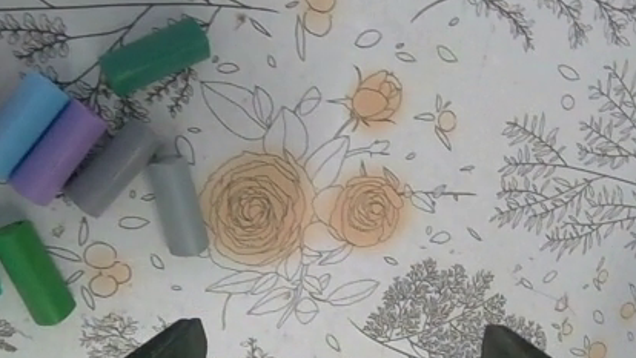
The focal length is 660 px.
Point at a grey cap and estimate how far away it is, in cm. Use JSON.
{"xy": [112, 168], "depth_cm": 19.2}
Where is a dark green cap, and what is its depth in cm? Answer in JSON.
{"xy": [154, 57], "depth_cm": 18.7}
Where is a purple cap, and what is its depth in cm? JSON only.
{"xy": [59, 152], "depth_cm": 18.4}
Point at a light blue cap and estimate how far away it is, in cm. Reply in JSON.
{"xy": [16, 125], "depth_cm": 17.7}
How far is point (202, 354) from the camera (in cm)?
14.8
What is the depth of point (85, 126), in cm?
18.5
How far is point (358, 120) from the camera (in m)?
0.227
